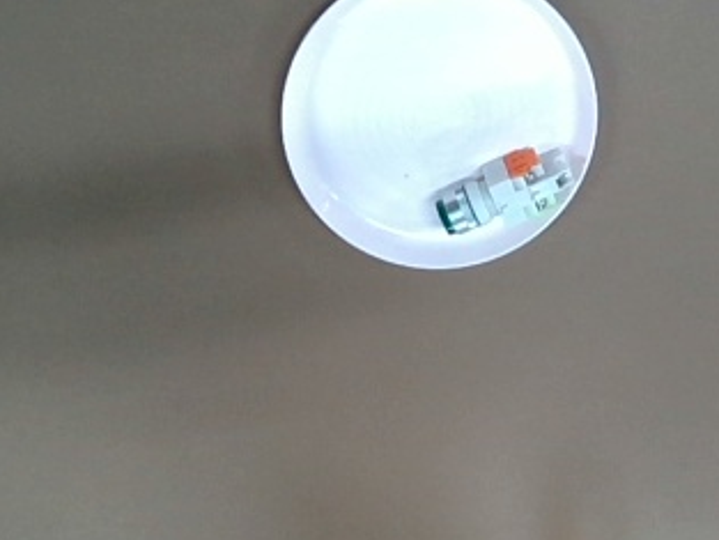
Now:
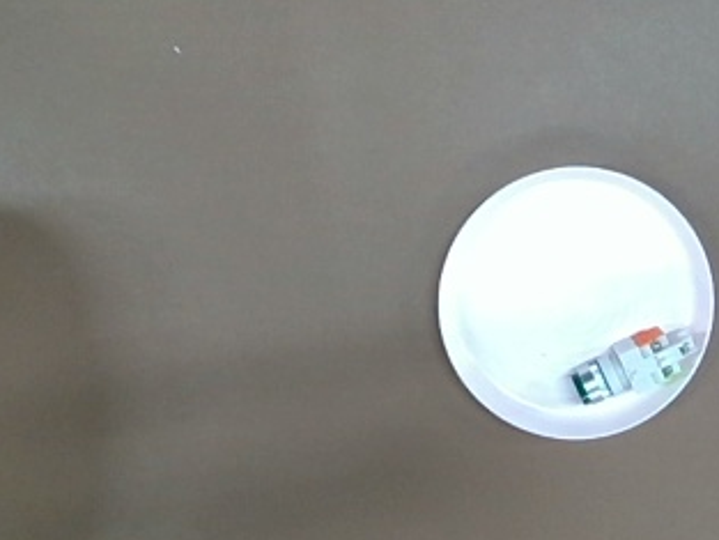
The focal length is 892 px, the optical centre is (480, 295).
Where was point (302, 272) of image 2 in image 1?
[112, 79]
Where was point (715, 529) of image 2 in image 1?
[581, 345]
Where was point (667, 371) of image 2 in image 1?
[541, 204]
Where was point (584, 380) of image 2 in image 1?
[449, 210]
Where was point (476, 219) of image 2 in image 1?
[325, 23]
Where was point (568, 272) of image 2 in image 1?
[434, 84]
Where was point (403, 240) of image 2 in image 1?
[235, 41]
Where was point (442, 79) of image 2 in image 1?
out of view
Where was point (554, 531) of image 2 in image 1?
[418, 351]
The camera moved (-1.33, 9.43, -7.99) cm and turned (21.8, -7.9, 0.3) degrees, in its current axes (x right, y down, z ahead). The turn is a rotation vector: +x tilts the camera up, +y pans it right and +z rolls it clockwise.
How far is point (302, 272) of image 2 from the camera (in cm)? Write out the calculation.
Match in image 1: (112, 79)
Lens distortion: small
Without the rotation = (112, 79) rotated by (-21.8, 7.9, -0.3) degrees = (255, 427)
Disparity in y = 427 − 272 = 155 px
Pixels from centre = 427 − 295 = 132 px
Depth = (focal length × move down − pixels from centre × move ahead) ÷ disparity = (892 × 9.43 − 132 × (-7.99)) ÷ 155 = (8411.56 − (-1054.68)) ÷ 155 = 9466.24 ÷ 155 = 61.1 cm
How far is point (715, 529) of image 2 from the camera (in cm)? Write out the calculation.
Match in image 1: (581, 345)
Lens distortion: small
Without the rotation = (581, 345) rotated by (-21.8, 7.9, -0.3) degrees = (729, 717)
Disparity in y = 717 − 529 = 188 px
Pixels from centre = 717 − 295 = 422 px
Depth = (focal length × move down − pixels from centre × move ahead) ÷ disparity = (892 × 9.43 − 422 × (-7.99)) ÷ 188 = (8411.56 − (-3371.78)) ÷ 188 = 11783.34 ÷ 188 = 62.7 cm
